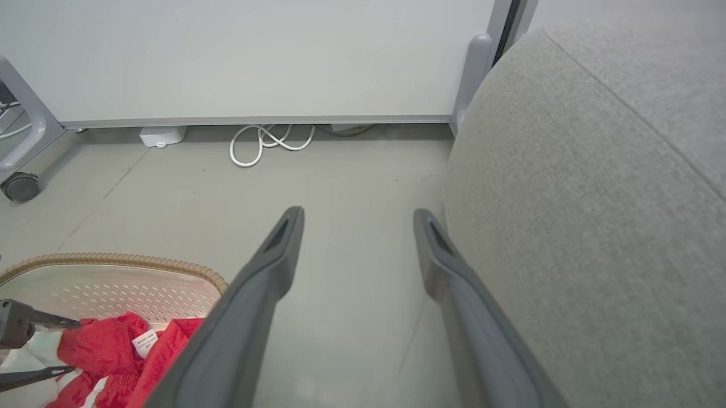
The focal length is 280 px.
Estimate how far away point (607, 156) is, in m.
0.135
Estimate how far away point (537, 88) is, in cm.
19.9
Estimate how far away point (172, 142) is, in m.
0.683
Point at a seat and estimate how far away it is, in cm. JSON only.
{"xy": [567, 199], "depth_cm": 14.7}
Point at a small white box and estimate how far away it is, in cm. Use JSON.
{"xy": [161, 136], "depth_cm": 66.8}
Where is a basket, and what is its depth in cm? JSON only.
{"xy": [114, 266], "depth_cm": 28.9}
